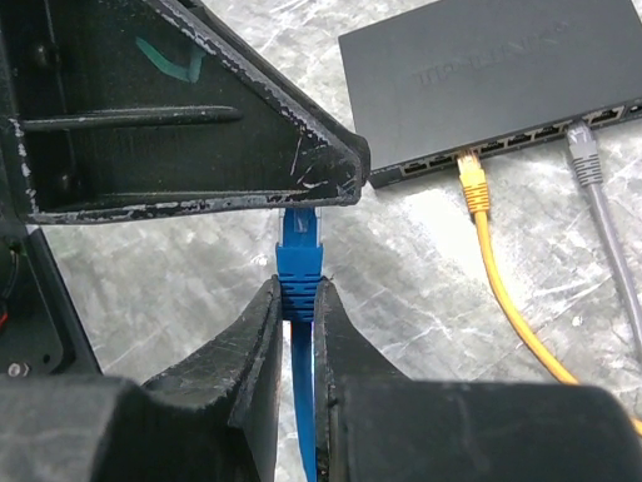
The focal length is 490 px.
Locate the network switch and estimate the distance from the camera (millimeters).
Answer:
(496, 60), 273 millimeters

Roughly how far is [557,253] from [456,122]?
0.089 meters

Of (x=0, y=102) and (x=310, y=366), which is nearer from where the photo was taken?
(x=0, y=102)

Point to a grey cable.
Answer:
[615,261]

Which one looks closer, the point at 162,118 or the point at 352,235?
the point at 162,118

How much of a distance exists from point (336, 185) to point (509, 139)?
17.6 centimetres

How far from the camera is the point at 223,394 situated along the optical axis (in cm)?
6.7

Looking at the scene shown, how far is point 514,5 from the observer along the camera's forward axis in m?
0.278

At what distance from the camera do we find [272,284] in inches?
5.50

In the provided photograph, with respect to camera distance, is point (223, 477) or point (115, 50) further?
point (115, 50)

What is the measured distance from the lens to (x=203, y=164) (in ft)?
0.417

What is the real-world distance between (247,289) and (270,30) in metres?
0.196

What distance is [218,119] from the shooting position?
0.401 feet

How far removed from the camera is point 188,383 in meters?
0.075

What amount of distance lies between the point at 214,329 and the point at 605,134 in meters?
0.256

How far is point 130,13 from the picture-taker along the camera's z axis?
115 millimetres

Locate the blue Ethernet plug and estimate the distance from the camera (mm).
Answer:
(299, 242), 138 mm

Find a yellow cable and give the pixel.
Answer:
(496, 273)

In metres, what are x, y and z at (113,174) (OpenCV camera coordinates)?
(-0.055, -0.017, 0.128)

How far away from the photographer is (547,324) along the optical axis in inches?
9.96

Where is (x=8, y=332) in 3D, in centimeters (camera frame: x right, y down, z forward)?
(-23.1, 6.7, 35.9)
